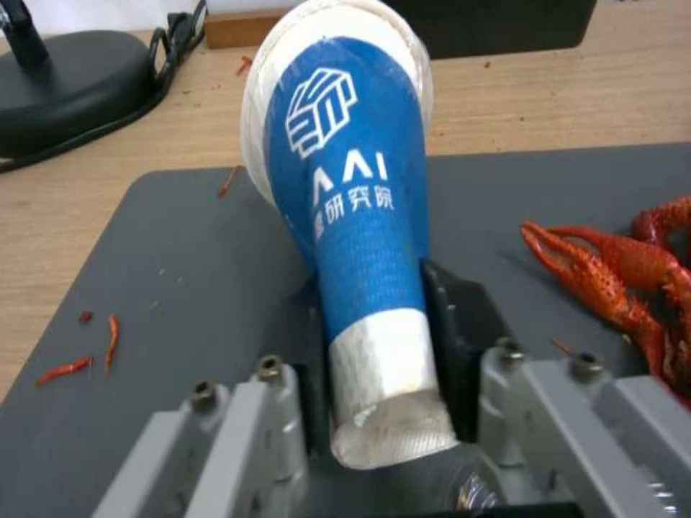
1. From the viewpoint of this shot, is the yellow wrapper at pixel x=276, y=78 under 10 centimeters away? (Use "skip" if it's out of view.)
skip
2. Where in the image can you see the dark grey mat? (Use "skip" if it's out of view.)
x=181, y=287
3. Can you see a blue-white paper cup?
Yes
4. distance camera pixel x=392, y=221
11 centimeters
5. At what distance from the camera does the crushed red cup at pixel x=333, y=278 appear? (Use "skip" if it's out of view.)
skip
